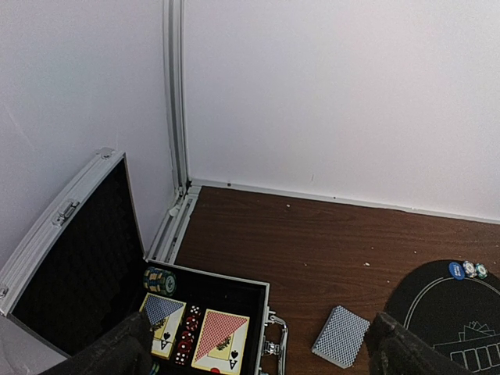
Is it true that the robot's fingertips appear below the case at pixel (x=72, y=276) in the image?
yes
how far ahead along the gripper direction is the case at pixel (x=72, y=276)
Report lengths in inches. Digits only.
3.7
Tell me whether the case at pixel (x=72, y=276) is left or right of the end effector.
left
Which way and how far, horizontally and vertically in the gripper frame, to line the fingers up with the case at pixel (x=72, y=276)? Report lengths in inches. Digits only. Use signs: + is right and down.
(-7.4, 3.0)
